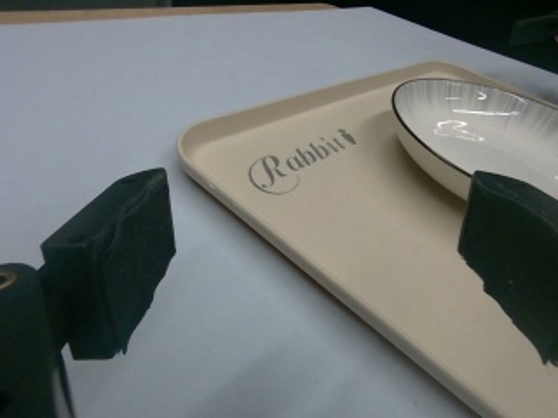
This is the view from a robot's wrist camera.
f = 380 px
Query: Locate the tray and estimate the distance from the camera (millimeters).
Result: column 340, row 216, 198mm
